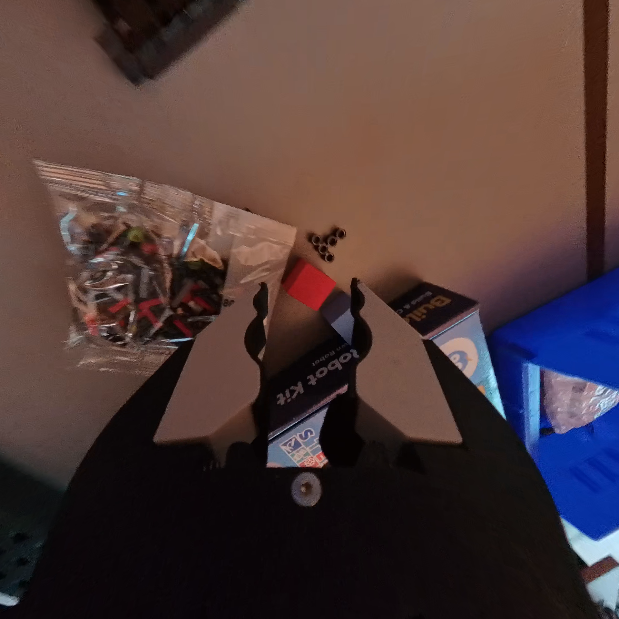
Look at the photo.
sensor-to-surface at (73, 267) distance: 5.9 inches
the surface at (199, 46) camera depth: 5.3 inches
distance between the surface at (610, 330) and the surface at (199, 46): 13.2 inches
